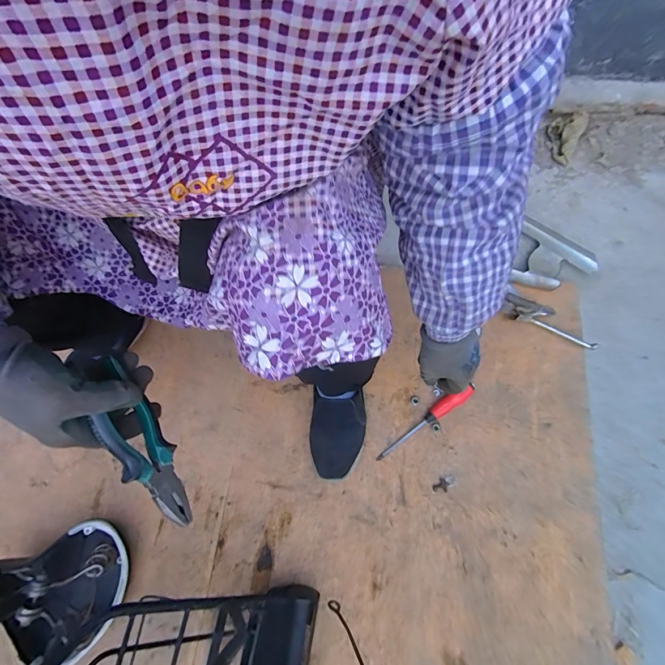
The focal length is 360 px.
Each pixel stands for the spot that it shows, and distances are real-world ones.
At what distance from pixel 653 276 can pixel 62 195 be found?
1.078m

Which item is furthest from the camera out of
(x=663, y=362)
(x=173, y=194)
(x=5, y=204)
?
(x=663, y=362)

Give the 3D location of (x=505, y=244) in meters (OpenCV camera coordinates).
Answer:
(0.178, -0.090, 0.373)

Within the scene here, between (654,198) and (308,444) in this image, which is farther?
(654,198)

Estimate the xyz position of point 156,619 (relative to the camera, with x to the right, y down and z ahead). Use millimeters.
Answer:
(-295, 480, 606)

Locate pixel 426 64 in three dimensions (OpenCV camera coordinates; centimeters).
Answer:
(4.4, -12.6, 17.1)

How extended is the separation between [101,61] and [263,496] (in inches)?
25.84

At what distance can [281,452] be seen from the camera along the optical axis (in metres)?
0.684

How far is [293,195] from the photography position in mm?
249

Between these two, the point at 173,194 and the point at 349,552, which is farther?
the point at 349,552

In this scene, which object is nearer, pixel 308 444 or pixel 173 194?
pixel 173 194

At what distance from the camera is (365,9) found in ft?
0.464

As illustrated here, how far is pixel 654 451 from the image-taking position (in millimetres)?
693

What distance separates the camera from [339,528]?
645 mm

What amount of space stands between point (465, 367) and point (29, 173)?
0.471 metres

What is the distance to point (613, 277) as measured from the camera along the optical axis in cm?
80.6

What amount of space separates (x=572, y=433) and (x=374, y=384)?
1.222ft

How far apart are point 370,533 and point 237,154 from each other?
2.102 feet

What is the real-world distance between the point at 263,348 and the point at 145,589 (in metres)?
0.600

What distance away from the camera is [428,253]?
379mm

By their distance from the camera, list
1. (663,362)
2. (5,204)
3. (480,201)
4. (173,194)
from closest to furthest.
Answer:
(173,194)
(480,201)
(5,204)
(663,362)

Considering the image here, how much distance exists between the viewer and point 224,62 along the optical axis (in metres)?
0.160

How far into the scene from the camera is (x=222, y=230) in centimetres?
26.7
